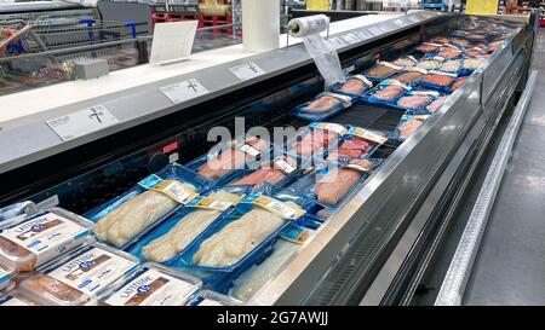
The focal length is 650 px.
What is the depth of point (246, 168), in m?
2.017
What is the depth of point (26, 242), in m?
1.403
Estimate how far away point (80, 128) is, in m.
1.591
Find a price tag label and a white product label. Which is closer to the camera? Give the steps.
Price tag label: at (81, 122), depth ≈ 160.6 cm
White product label: at (153, 290), depth ≈ 135.3 cm
Comparison: 135.3 < 160.6
Closer to the camera: white product label
